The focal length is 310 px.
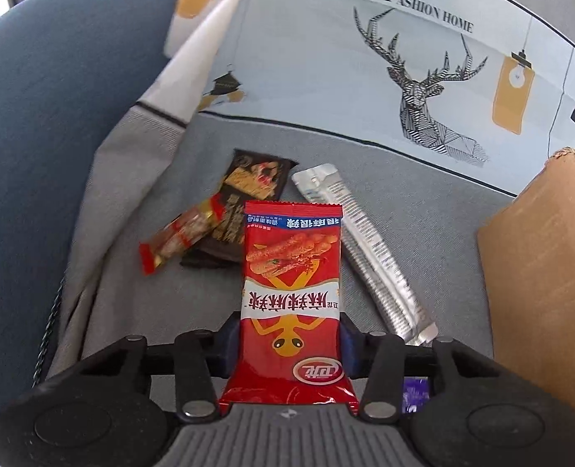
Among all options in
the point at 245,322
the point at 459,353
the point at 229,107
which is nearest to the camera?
the point at 459,353

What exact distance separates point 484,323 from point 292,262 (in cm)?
18.4

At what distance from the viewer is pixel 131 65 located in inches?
6.70

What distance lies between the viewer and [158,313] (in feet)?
0.607

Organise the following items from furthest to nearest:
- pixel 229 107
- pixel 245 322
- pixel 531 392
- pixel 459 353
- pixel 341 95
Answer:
pixel 341 95
pixel 229 107
pixel 245 322
pixel 459 353
pixel 531 392

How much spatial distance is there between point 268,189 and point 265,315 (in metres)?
0.117

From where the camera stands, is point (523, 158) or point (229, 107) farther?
point (523, 158)

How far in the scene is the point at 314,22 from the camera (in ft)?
1.045

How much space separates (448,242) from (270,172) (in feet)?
0.541

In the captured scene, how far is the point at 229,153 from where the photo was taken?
10.27 inches

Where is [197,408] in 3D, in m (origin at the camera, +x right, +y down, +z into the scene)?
(-0.020, 0.039, 0.059)

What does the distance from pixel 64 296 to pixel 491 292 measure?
0.318 m

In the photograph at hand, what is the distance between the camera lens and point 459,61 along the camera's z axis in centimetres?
31.9

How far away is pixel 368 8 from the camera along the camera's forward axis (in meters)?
0.302

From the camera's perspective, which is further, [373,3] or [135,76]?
[373,3]

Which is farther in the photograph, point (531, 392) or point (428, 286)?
point (428, 286)

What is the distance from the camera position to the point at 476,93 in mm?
335

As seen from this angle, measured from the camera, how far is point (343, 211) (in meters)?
0.234

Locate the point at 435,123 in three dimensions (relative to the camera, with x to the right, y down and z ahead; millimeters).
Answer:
(182, -137, 333)

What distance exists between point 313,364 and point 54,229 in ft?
0.504

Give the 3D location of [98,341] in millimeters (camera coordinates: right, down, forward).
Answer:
(-112, 62, 149)

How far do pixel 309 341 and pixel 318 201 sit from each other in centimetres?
13.2

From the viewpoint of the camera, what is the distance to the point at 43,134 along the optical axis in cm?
11.6
